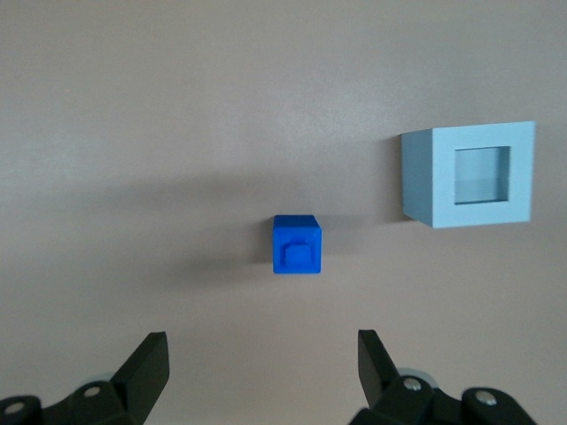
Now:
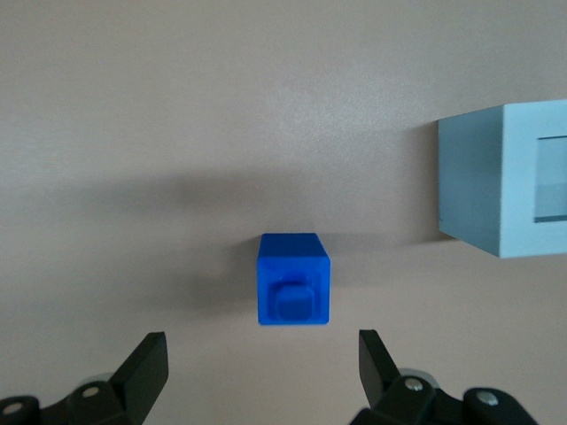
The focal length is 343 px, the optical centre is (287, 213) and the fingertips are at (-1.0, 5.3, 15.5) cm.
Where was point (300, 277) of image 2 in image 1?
[302, 240]
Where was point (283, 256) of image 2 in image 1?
[290, 227]
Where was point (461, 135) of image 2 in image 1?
[412, 146]
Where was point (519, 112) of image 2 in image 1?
[442, 134]
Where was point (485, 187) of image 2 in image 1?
[425, 182]
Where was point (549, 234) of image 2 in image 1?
[464, 212]
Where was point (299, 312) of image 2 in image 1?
[301, 263]
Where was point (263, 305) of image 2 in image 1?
[277, 260]
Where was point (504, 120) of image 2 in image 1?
[433, 138]
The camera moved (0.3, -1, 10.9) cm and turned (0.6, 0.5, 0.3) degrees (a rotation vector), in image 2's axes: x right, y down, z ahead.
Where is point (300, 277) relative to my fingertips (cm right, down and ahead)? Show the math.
Same point in image 1: (302, 240)
Lens distortion: small
With the camera's turn undone = (302, 240) rotated by (-0.6, -0.5, -0.3) degrees = (299, 244)
Parallax in y = 244 − 277 = -33 px
Pixels from centre = 244 − 213 = 31 px
Depth = (focal length × move down − pixels from centre × move ahead) / parallax = (343 × (-1) − 31 × 10.9) / (-33) = (-343 − 337.9) / (-33) = -680.9 / (-33) = 20.6 cm
Right of the camera = (x − centre x) × depth / focal length = (300 − 287) × 20.6 / 343 = 0.8 cm
Down from the camera = (y − centre y) × depth / focal length = (277 − 213) × 20.6 / 343 = 3.8 cm
From the fingertips = (right, down, depth) − fingertips = (0.8, 3.8, 20.6) − (-1.0, 5.3, 15.5) = (1.8, -1.5, 5.1) cm
Between the fingers? no
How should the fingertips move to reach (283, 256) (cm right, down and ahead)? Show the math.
Same point in image 1: (290, 227)
Lens distortion: small
With the camera's turn undone = (290, 227) rotated by (-0.6, -0.5, -0.3) degrees = (287, 231)
Parallax in y = 231 − 256 = -25 px
Pixels from centre = 231 − 213 = 18 px
Depth = (focal length × move down − pixels from centre × move ahead) / parallax = (343 × (-1) − 18 × 10.9) / (-25) = (-343 − 196.2) / (-25) = -539.2 / (-25) = 21.6 cm
Right of the camera = (x − centre x) × depth / focal length = (283 − 287) × 21.6 / 343 = -0.3 cm
Down from the camera = (y − centre y) × depth / focal length = (256 − 213) × 21.6 / 343 = 2.7 cm
From the fingertips = (right, down, depth) − fingertips = (-0.3, 2.7, 21.6) − (-1.0, 5.3, 15.5) = (0.7, -2.6, 6.1) cm
Between the fingers? no
